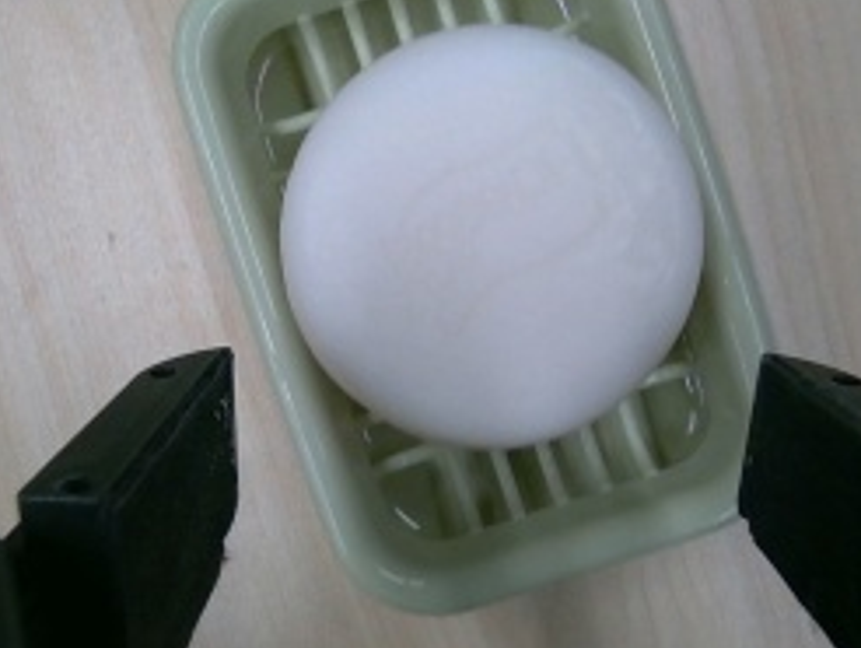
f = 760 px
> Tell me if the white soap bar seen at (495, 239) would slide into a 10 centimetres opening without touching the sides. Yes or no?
Yes.
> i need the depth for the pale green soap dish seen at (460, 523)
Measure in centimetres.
Roughly 14.7 centimetres.
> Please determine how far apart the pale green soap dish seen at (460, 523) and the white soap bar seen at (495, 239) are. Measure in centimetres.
That's roughly 6.2 centimetres.
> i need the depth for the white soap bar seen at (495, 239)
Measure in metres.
The camera is 0.110 metres from the white soap bar seen at (495, 239).
